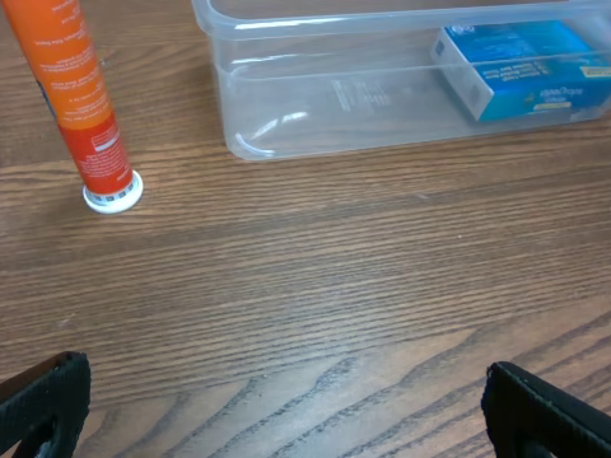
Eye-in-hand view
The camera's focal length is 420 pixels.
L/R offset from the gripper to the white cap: left 4.0 inches
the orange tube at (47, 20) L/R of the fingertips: left
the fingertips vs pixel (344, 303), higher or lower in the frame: lower
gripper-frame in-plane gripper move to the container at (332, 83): right 1.0 inches, then up 1.8 inches
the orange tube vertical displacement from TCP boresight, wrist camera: up 3.0 inches
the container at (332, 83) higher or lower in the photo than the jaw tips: higher
